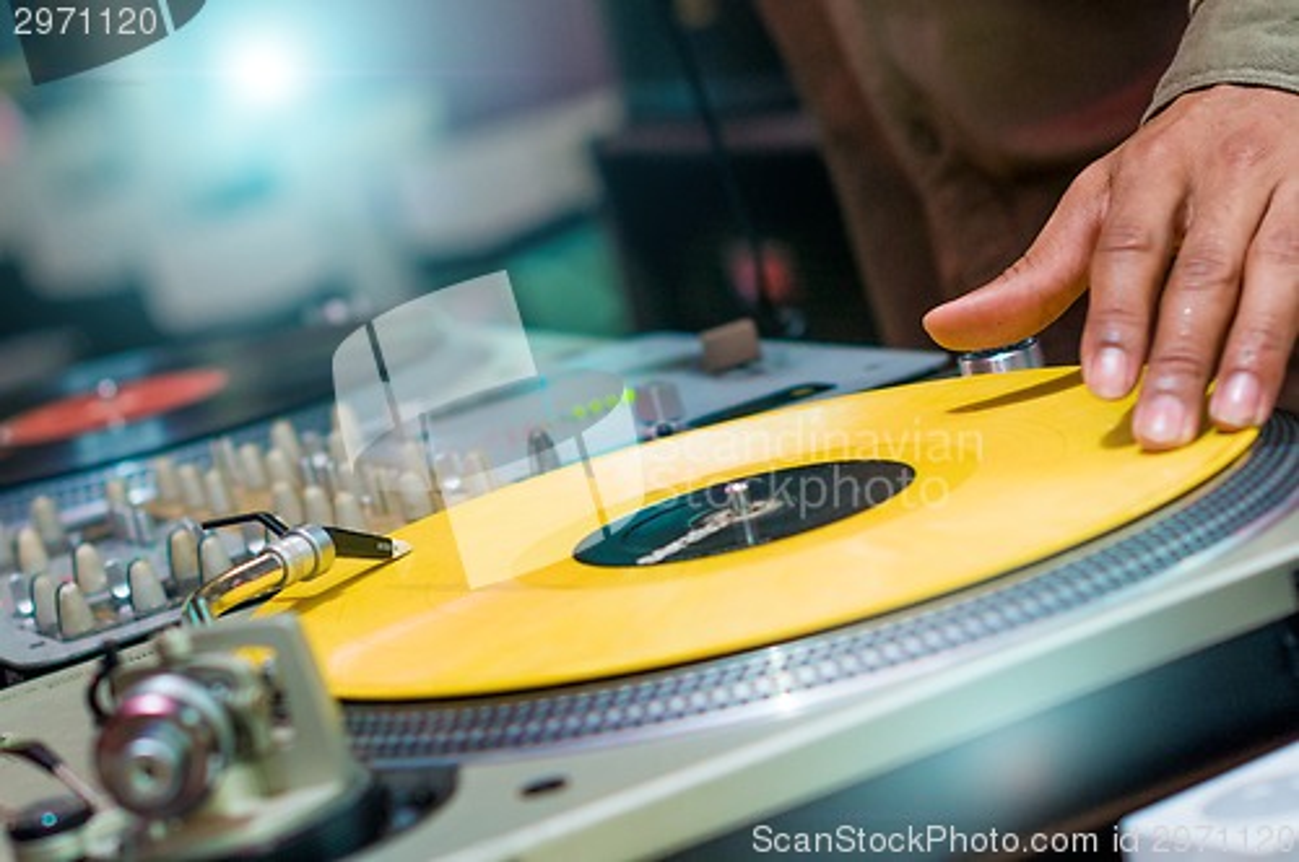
The estimate for the length of the yellow vinyl record at (759,588) is 28.5cm.
Seen from the camera, the yellow vinyl record at (759,588) lies at a depth of 85.3cm.
